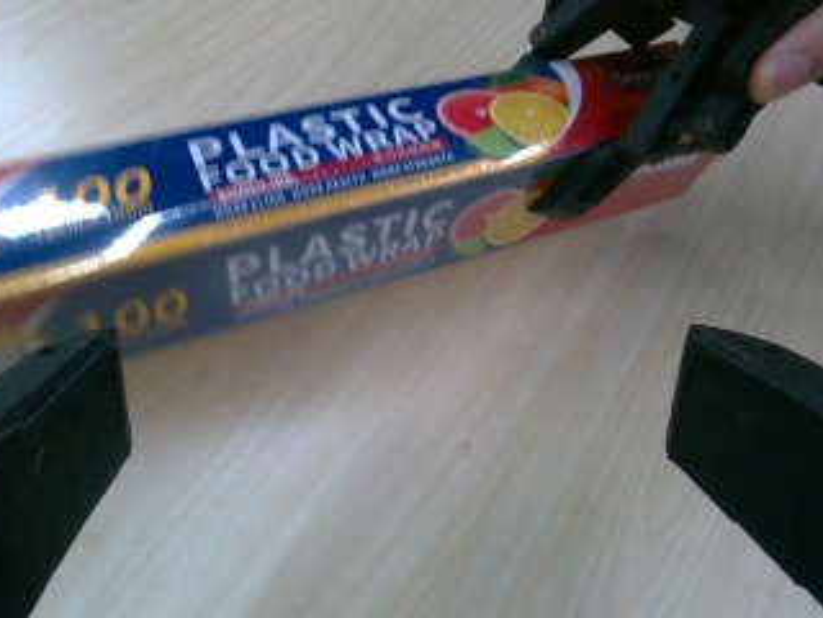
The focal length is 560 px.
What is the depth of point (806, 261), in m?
0.317
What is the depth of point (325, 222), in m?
0.185
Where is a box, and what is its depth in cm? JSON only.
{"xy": [171, 238], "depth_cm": 16.9}
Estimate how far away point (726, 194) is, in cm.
33.9
